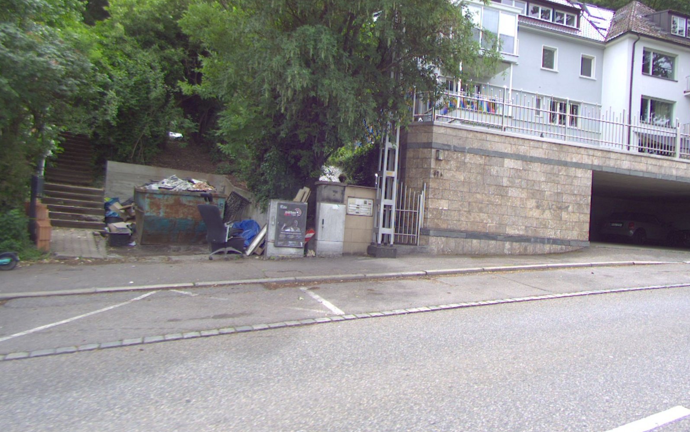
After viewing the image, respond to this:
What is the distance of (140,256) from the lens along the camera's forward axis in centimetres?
861

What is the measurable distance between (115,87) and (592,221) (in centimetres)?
2189

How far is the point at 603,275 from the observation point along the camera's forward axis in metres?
8.66

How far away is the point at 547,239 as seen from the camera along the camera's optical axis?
11911 mm

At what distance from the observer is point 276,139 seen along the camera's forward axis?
35.3ft

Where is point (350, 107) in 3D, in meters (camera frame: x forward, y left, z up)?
(7.98, -0.12, 1.95)

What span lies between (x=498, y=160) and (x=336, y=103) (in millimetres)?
5974

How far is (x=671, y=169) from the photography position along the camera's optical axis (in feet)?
42.8

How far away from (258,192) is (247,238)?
178cm

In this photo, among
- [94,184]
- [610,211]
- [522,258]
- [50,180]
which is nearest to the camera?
[522,258]

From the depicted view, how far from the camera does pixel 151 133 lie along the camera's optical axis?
56.6 feet

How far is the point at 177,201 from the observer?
994cm

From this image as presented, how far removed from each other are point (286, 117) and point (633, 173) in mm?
11208

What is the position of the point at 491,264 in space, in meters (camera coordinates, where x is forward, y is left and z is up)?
(9.13, -3.20, -1.02)

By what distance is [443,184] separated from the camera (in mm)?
11244

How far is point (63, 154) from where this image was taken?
15.6 m

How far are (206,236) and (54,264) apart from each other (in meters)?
2.55

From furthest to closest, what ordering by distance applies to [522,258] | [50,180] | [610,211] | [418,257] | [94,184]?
[610,211] → [94,184] → [50,180] → [522,258] → [418,257]

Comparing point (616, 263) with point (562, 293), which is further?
point (616, 263)

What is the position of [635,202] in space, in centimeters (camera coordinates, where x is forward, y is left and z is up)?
(2218, -1572, 70)

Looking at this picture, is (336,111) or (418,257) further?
(418,257)

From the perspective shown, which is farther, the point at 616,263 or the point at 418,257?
the point at 616,263

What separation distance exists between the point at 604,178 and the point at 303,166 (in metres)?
11.6
